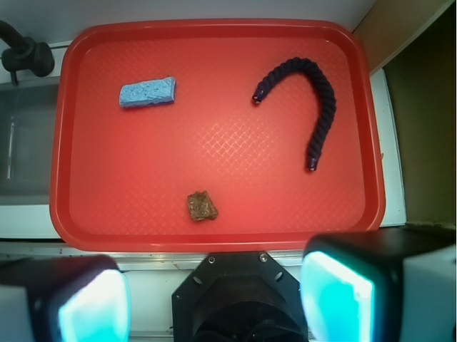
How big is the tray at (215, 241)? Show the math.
Physical size: about 41.1 cm
Opposite edges: (54, 136), (377, 136)
Apparent size = 377 - 54 = 323 px
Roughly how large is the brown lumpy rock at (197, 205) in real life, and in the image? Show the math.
Physical size: about 3.3 cm
Opposite edges: (187, 207), (214, 204)
Apparent size = sqrt((214 - 187)^2 + (207 - 204)^2) = 27 px
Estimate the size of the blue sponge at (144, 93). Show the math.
Physical size: about 7.2 cm
Opposite edges: (119, 97), (174, 89)
Apparent size = sqrt((174 - 119)^2 + (97 - 89)^2) = 56 px
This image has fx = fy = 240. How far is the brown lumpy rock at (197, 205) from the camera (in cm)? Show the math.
Depth = focal length * physical size / apparent size = 240 * 3.3 / 27 = 29.3 cm
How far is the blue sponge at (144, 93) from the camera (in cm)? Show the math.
Depth = focal length * physical size / apparent size = 240 * 7.2 / 56 = 30.9 cm
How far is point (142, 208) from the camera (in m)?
0.293
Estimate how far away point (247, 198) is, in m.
0.296
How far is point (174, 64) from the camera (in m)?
0.312
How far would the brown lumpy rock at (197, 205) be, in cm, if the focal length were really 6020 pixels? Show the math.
Depth = focal length * physical size / apparent size = 6020 * 3.3 / 27 = 735.8 cm
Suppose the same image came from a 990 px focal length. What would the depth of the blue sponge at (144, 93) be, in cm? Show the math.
Depth = focal length * physical size / apparent size = 990 * 7.2 / 56 = 127.3 cm
